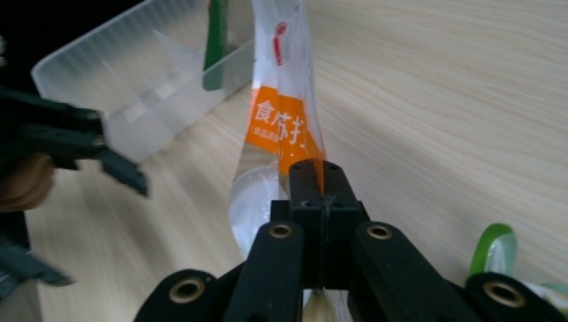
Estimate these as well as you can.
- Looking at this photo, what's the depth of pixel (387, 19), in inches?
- About 14.9 in
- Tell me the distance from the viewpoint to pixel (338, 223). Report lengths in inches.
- About 3.0 in
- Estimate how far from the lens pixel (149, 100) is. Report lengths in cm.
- About 39.4 cm
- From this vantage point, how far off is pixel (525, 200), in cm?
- About 20.4 cm
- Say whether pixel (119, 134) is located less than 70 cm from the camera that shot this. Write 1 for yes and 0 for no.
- 1
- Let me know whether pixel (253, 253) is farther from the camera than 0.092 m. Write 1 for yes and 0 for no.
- 0
